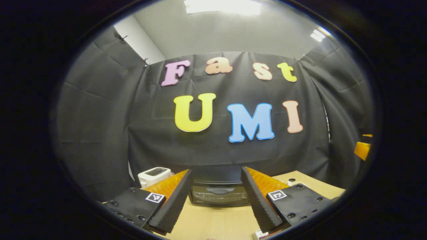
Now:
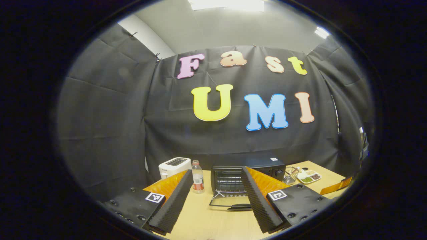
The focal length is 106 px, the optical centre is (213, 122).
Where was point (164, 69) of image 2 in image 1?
[150, 75]
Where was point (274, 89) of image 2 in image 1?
[260, 98]
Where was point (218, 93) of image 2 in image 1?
[200, 102]
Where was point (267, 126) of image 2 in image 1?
[251, 138]
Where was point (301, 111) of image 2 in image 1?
[288, 121]
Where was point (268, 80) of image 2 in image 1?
[254, 88]
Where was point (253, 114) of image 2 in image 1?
[236, 125]
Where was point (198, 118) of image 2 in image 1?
[179, 129]
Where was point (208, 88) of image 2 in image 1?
[191, 97]
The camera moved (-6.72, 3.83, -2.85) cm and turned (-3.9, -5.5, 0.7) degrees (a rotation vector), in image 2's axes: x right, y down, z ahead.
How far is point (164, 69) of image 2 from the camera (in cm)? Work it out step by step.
In image 1: (150, 75)
Lens distortion: too large to triangulate
Depth by eye ≈ 102.1 cm
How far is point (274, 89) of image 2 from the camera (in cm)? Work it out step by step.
In image 1: (260, 98)
Lens distortion: too large to triangulate
Depth by eye ≈ 79.1 cm
